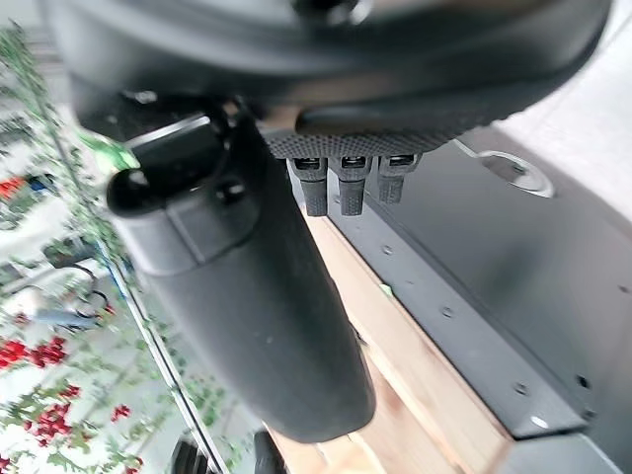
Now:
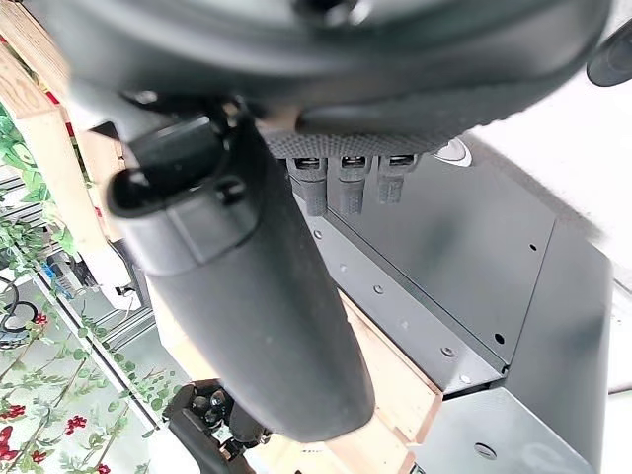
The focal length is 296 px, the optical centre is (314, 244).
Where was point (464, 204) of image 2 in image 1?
[543, 236]
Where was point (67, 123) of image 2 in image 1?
hidden
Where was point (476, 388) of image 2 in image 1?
[552, 435]
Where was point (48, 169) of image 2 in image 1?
hidden
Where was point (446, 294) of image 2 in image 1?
[523, 326]
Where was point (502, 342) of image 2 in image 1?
[586, 386]
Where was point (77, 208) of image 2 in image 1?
hidden
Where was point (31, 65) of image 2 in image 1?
hidden
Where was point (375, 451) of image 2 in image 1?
out of view
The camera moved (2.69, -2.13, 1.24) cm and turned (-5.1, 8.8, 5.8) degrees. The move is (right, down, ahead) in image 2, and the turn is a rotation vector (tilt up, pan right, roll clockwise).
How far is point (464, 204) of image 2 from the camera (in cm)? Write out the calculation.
Same point in image 1: (543, 236)
Lens distortion: small
Corrected for the turn = (543, 236) rotated by (5.1, -8.8, -5.8) degrees = (476, 193)
Disparity in x = 476 - 464 = 12 px
Pixels from centre = 476 - 314 = 162 px
Depth = (focal length · move right - pixels from centre · move ahead) / disparity = (296 · 2.69 - 162 · 1.24) / 12 = (796.24 - 200.88) / 12 = 595.36 / 12 = 49.6 cm
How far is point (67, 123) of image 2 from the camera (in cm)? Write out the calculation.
Same point in image 1: hidden, so can't triangulate
Depth by eye ≈ 50.2 cm
